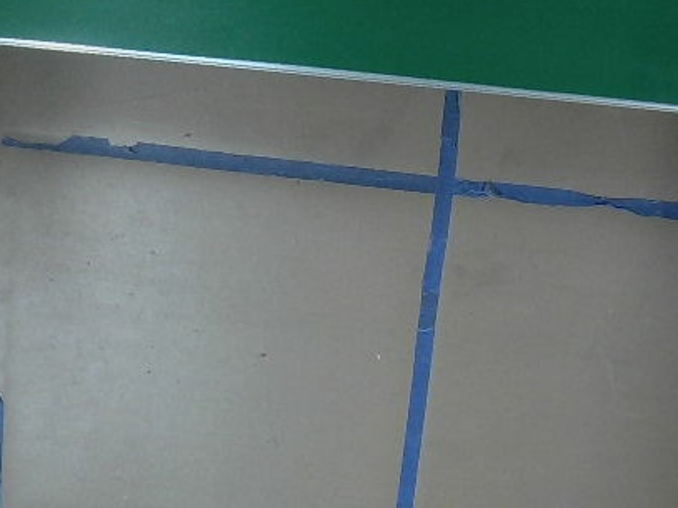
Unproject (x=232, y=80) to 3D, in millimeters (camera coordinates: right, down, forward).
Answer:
(-59, -96, 439)

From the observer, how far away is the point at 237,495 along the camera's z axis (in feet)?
1.545

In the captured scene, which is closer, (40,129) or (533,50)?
(533,50)

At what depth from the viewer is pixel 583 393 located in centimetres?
45.1

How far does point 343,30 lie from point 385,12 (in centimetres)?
2.1

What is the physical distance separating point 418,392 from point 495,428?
0.169 ft

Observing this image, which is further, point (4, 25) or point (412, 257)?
point (412, 257)

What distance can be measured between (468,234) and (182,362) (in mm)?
184

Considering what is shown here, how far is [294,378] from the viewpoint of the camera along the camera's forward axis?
460 millimetres

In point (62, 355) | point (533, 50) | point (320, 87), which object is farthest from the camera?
point (62, 355)

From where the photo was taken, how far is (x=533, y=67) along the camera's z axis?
1.175ft

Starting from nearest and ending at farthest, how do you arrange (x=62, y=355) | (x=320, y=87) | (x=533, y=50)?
(x=533, y=50) < (x=320, y=87) < (x=62, y=355)

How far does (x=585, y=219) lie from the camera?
43.8cm

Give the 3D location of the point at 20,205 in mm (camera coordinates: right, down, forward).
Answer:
(-180, -27, 456)

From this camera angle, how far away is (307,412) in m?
0.462

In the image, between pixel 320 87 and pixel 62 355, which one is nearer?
pixel 320 87

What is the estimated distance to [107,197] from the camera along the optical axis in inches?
17.80

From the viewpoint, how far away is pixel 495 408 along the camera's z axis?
0.455m

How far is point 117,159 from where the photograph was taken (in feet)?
1.473

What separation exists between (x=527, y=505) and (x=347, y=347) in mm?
147

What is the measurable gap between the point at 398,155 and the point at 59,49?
0.181 meters

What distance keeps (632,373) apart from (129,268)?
0.301 meters

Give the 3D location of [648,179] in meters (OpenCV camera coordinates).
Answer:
(0.177, -0.043, 0.432)
